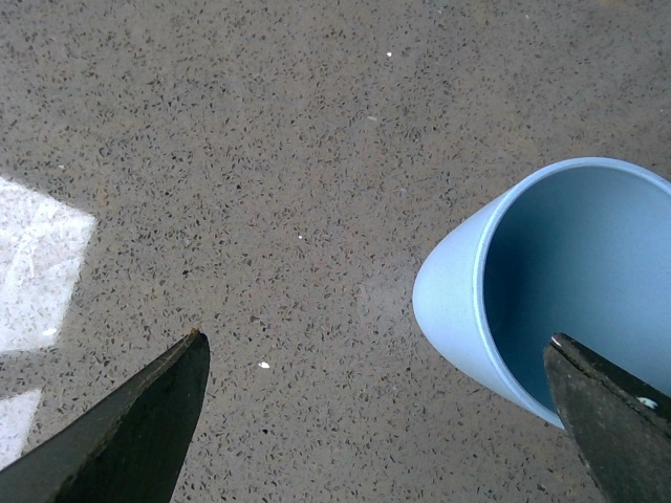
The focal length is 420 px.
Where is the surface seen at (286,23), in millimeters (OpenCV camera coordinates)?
(-27, -131, 234)

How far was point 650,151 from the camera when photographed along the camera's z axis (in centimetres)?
24.3

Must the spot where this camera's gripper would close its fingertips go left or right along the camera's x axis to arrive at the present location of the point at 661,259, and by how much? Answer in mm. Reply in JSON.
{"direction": "right", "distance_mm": 94}

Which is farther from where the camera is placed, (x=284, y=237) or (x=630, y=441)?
(x=284, y=237)

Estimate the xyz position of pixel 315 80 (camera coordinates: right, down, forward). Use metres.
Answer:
(-0.011, -0.097, 0.229)

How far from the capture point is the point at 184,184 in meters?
0.211

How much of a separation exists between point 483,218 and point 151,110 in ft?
0.595

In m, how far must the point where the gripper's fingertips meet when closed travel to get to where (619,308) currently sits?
0.102

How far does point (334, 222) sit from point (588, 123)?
163mm

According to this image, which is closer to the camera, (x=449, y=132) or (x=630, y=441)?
(x=630, y=441)

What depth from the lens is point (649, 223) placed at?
0.130 metres

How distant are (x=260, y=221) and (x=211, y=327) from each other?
5.7 cm

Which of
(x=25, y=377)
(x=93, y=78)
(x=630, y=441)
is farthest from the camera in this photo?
(x=93, y=78)

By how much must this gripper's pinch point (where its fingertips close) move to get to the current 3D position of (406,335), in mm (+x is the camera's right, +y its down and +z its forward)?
(27, 18, 108)

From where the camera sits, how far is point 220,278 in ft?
0.674

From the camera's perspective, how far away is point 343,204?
8.59 inches

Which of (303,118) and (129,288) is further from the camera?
(303,118)

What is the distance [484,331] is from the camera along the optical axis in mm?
111

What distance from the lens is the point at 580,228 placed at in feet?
0.491

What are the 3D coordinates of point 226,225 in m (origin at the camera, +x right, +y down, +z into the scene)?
(-0.054, -0.016, 0.210)

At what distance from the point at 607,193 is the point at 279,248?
0.460 feet

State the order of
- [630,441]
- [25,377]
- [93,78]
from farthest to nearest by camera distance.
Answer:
1. [93,78]
2. [25,377]
3. [630,441]

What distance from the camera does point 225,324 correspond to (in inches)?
7.95

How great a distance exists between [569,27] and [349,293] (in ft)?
0.700

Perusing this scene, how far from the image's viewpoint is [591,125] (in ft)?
0.796

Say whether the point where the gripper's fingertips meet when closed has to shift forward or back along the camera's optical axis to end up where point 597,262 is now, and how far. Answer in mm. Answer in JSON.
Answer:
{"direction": "forward", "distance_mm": 51}

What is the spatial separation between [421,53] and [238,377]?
20.3cm
